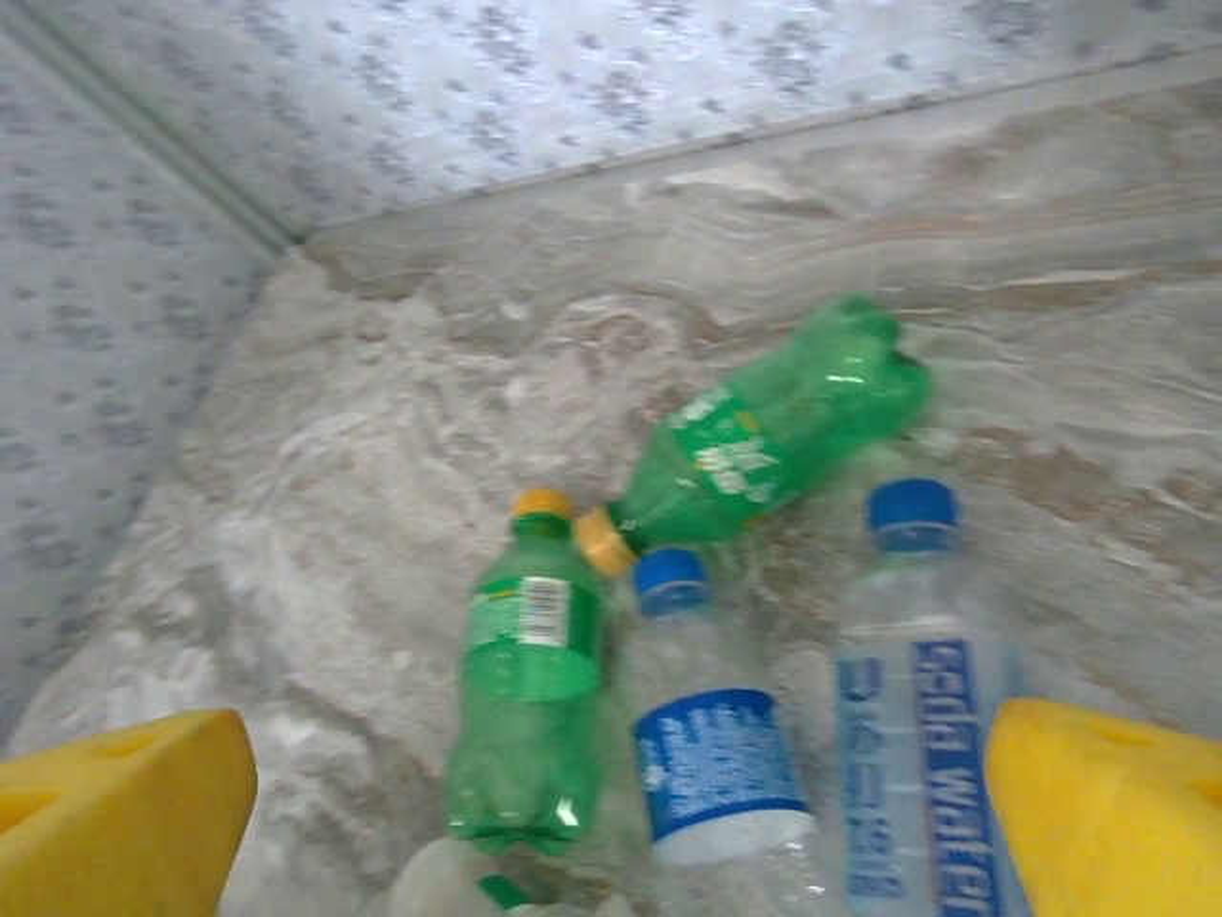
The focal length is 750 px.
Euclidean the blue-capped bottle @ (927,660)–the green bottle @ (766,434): 104mm.
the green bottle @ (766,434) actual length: 154mm.
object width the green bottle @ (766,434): 55mm.
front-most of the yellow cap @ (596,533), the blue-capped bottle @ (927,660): The blue-capped bottle.
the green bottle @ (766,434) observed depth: 293mm.
